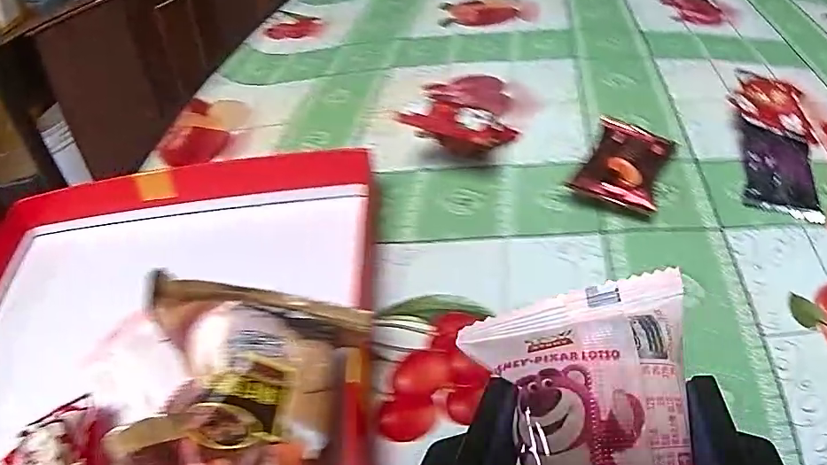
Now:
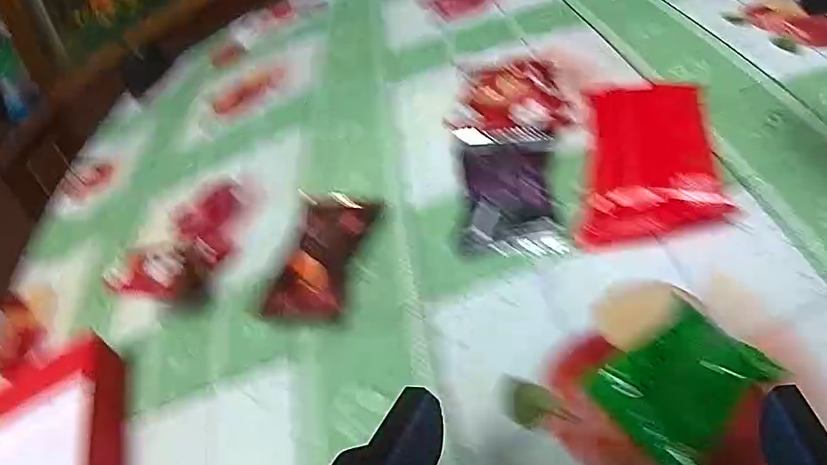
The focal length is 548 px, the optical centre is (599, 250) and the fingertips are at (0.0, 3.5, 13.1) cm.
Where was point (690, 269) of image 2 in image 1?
out of view
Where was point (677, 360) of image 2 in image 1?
out of view
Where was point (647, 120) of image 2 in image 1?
out of view
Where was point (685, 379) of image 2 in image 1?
out of view
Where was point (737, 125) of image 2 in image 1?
out of view
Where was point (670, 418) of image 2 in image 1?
out of view
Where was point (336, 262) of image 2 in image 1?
[647, 174]
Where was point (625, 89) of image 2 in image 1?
out of view
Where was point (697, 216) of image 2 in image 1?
out of view
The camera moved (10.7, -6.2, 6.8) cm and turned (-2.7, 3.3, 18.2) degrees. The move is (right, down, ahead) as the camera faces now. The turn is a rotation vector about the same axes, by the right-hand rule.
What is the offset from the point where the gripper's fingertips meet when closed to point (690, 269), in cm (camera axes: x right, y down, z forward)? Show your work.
Same point in image 1: out of view, so can't triangulate
Depth by eye: about 20.4 cm
Right of the camera = (x - centre x) * depth / focal length = (690 - 599) * 20.4 / 548 = 3.4 cm
Down from the camera = (y - centre y) * depth / focal length = (269 - 250) * 20.4 / 548 = 0.7 cm
Offset = (right, down, depth) - fingertips = (3.4, 0.7, 20.4) - (0.0, 3.5, 13.1) = (3.4, -2.8, 7.3) cm
Between the fingers? no
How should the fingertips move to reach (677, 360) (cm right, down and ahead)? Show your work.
Same point in image 1: out of view, so can't triangulate
Depth by eye: about 16.6 cm
Right of the camera = (x - centre x) * depth / focal length = (677 - 599) * 16.6 / 548 = 2.4 cm
Down from the camera = (y - centre y) * depth / focal length = (360 - 250) * 16.6 / 548 = 3.3 cm
Offset = (right, down, depth) - fingertips = (2.4, 3.3, 16.6) - (0.0, 3.5, 13.1) = (2.4, -0.2, 3.5) cm
Between the fingers? no
